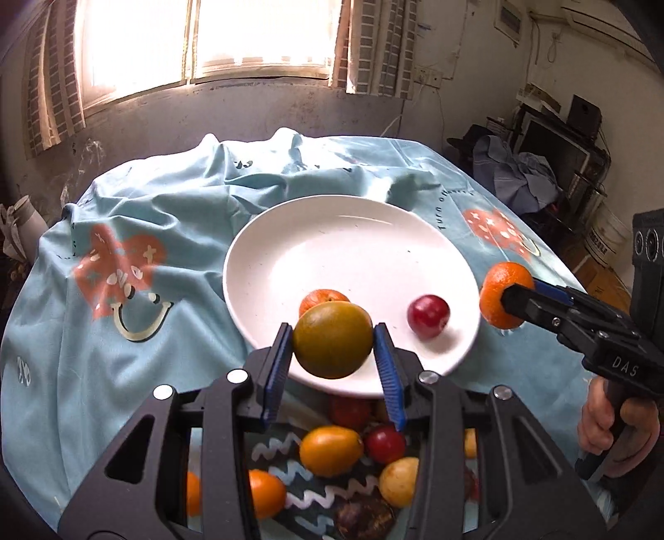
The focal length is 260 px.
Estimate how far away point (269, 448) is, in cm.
14.2
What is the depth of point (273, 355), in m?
0.092
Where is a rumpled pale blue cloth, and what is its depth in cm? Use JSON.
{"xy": [145, 200], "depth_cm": 25.9}
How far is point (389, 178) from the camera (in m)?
0.382
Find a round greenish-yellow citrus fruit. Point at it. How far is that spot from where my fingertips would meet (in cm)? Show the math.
Where the fingertips would meet: pixel (331, 330), depth ≈ 13.1 cm
Round greenish-yellow citrus fruit: pixel (333, 339), depth ≈ 11.0 cm
Forward = object depth - fingertip depth = 11.0 - 13.1 = -2.1 cm
Right of the fingertips ≈ 0.1 cm
Down from the fingertips ≈ -0.1 cm
Total distance = √(forward² + right² + down²) = √((-2.1)² + 0.1² + (-0.1)²) = 2.1 cm
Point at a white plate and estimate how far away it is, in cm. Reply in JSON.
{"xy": [353, 245], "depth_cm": 30.3}
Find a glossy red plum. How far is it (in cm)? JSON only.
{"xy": [428, 316], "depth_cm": 20.4}
